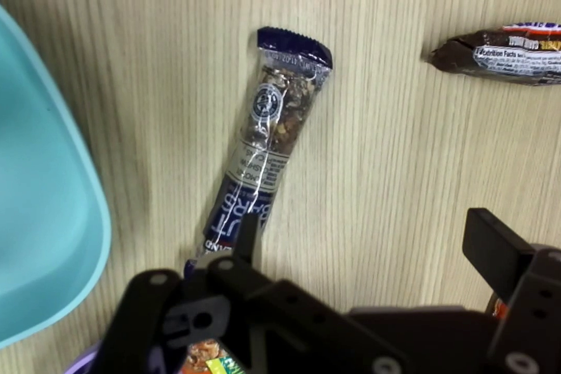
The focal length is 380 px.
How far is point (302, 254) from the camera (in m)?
0.27
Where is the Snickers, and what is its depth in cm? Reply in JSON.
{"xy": [527, 55], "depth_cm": 23.6}
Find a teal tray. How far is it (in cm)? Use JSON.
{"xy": [34, 207], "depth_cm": 20.8}
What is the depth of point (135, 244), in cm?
23.1
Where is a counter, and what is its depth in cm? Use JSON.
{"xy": [381, 146], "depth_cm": 25.6}
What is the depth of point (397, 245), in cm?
28.7
